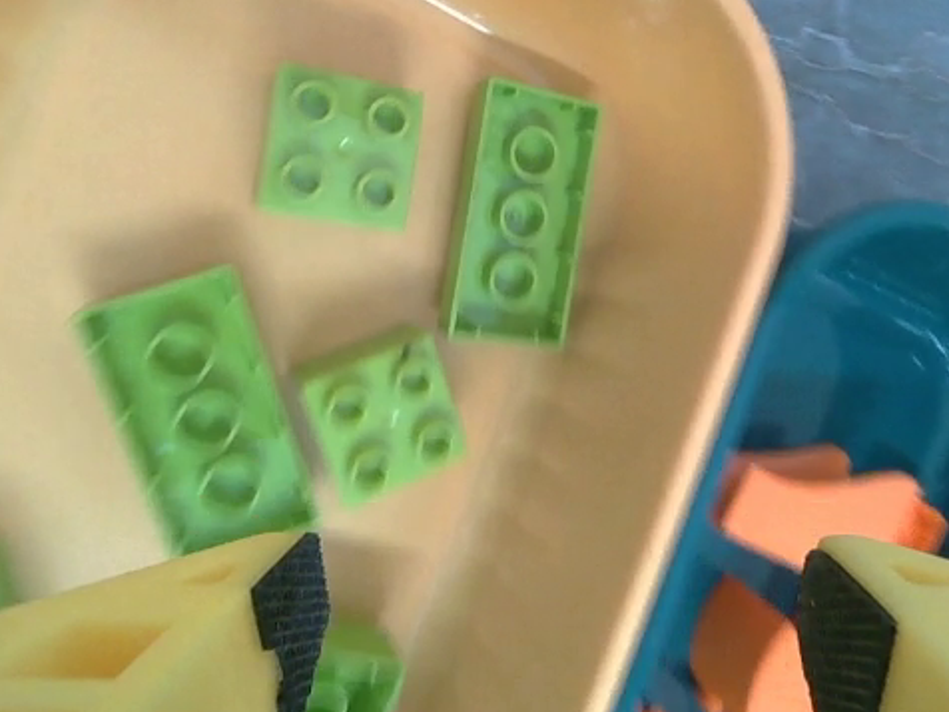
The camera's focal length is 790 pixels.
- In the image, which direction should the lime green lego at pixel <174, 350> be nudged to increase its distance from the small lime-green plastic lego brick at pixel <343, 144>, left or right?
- left
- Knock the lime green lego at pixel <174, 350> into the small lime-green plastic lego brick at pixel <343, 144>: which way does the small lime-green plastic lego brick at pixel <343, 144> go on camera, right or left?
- right
